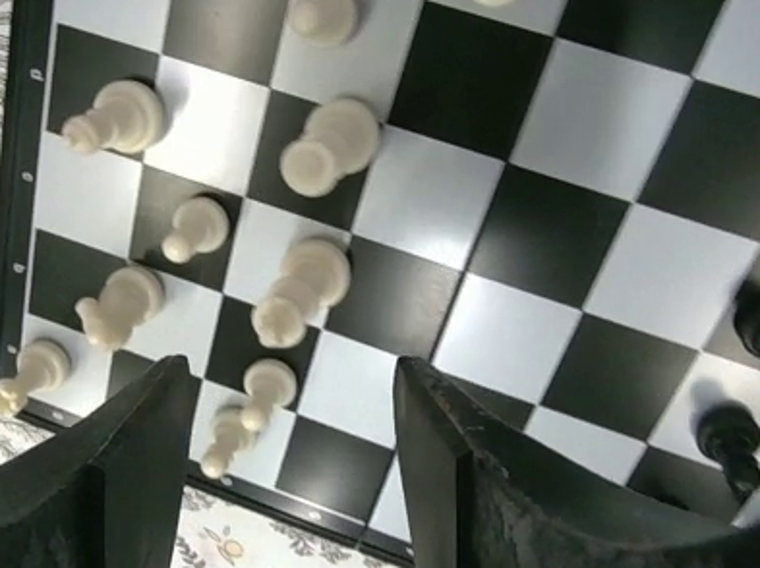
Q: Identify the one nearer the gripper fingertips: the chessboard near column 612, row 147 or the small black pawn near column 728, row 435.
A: chessboard
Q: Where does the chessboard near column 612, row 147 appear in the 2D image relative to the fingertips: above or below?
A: above
